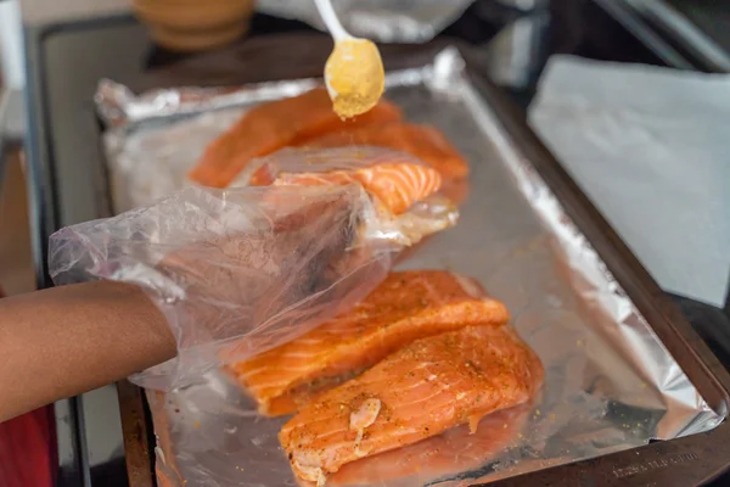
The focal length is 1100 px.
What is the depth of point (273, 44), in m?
0.859
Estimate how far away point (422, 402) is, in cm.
58.4
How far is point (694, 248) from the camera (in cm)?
69.7
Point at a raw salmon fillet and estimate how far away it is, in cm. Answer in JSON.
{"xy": [365, 336], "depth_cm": 61.9}
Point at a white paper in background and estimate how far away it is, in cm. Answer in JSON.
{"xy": [649, 161], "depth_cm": 76.6}
